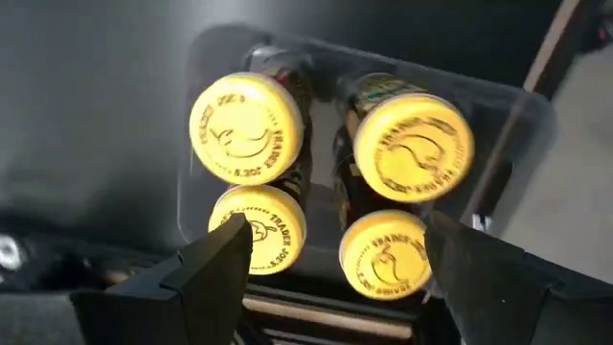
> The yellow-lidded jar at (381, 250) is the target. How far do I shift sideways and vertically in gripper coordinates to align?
It's 26 mm right and 34 mm down in the gripper's frame.
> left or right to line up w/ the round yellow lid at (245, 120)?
Left.
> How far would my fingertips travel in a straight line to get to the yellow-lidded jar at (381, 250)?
approx 57 mm
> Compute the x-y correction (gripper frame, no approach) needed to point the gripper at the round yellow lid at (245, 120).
To center the round yellow lid at (245, 120) on the tool axis, the gripper moves 37 mm left and 32 mm up.
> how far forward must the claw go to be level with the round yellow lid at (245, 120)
About 36 mm, forward only.
